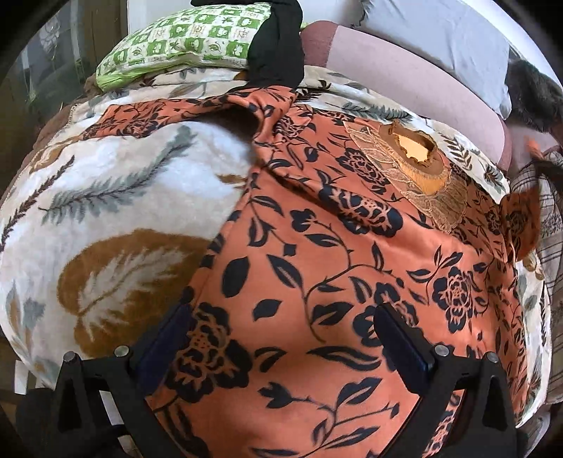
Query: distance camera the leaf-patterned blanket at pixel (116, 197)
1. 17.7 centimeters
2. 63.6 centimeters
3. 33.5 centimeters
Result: 1.
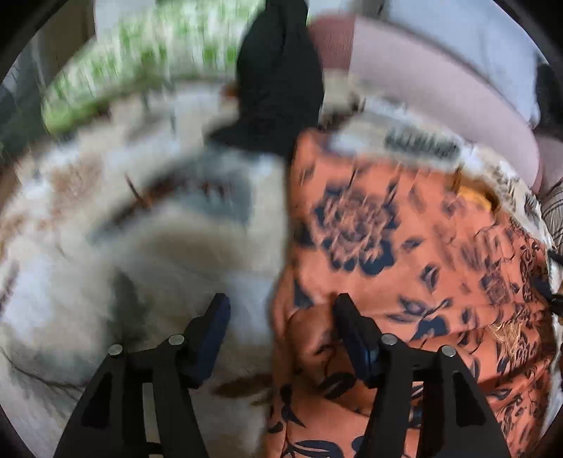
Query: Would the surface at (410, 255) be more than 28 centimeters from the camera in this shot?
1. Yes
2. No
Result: 2.
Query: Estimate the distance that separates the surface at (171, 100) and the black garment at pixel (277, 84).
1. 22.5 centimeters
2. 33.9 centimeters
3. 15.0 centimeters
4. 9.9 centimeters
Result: 3.
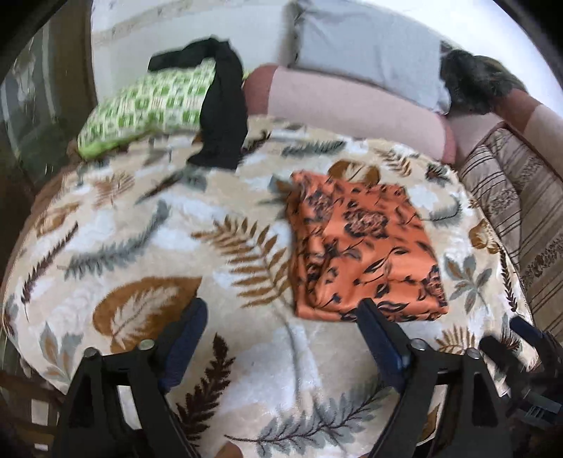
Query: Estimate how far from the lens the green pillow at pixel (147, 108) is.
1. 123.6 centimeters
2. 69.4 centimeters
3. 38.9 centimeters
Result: 3.
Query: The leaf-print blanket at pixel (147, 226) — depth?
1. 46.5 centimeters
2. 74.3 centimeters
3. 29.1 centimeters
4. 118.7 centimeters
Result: 3.
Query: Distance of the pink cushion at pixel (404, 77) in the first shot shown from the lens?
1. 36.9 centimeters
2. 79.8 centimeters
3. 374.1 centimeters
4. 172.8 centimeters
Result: 1.
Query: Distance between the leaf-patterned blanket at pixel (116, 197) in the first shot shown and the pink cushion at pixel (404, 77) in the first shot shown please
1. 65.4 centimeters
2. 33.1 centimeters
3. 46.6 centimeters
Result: 1.
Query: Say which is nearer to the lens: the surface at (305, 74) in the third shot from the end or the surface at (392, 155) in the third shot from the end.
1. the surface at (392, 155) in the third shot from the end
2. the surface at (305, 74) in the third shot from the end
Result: 1.
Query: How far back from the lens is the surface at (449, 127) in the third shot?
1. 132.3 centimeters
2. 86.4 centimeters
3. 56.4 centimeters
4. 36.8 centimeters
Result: 3.
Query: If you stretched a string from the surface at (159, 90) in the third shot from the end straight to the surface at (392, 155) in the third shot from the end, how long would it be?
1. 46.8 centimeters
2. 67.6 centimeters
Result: 1.
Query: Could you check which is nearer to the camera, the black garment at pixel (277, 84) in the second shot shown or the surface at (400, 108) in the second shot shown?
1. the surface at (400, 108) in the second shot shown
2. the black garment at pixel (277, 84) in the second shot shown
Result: 2.
